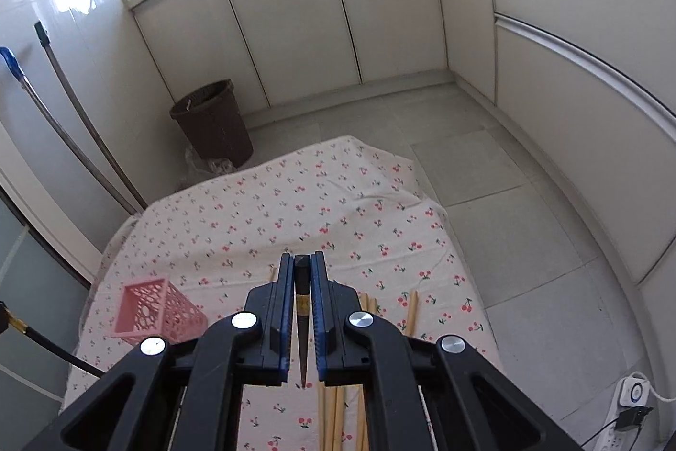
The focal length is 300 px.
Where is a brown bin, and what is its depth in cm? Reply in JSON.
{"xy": [211, 121], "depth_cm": 95.4}
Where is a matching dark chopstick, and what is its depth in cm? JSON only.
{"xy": [302, 305], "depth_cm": 12.2}
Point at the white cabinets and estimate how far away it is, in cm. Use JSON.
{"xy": [288, 28], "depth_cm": 99.8}
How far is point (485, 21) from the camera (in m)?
0.671
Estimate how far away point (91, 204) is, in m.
0.633
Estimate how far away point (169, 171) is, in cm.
105.2
